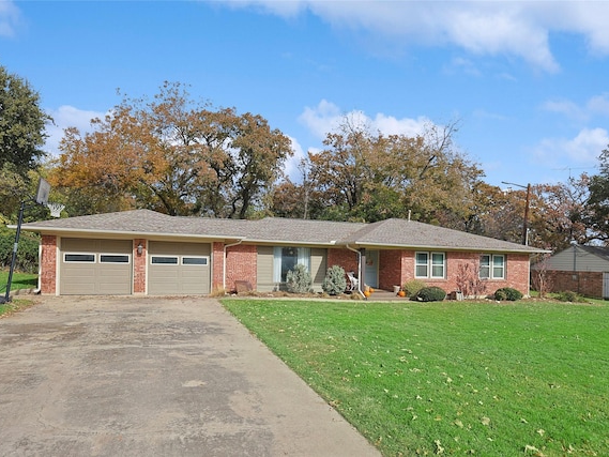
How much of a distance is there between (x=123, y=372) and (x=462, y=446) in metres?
4.46

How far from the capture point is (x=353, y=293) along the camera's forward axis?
1872 centimetres

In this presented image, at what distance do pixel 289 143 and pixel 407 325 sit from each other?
914 inches

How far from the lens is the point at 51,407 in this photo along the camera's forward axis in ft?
15.3

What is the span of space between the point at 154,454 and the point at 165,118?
29.9 metres

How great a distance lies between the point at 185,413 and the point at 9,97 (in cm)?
3035

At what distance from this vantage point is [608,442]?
4295mm

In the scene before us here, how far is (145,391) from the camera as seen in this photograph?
5315 mm

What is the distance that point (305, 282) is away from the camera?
1893cm

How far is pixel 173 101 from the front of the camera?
3124 centimetres

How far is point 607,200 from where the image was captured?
30807 millimetres

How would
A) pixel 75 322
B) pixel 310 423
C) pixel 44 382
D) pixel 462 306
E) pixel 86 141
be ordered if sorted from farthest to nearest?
pixel 86 141
pixel 462 306
pixel 75 322
pixel 44 382
pixel 310 423

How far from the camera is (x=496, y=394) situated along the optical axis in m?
5.59

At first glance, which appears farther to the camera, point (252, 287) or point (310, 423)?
point (252, 287)

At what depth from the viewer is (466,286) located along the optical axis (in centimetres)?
2037

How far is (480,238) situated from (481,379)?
1737cm

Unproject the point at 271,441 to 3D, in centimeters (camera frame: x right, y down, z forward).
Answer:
(-30, 192, 399)

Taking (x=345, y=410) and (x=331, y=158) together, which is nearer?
(x=345, y=410)

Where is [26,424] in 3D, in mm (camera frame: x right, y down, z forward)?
(-2678, 1884, 4198)

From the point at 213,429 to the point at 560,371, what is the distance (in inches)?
220

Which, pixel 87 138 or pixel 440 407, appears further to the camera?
pixel 87 138

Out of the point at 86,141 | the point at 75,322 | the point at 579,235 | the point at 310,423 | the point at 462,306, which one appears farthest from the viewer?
the point at 579,235

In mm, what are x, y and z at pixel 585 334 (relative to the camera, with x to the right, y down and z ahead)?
(6773, 2552, 10858)
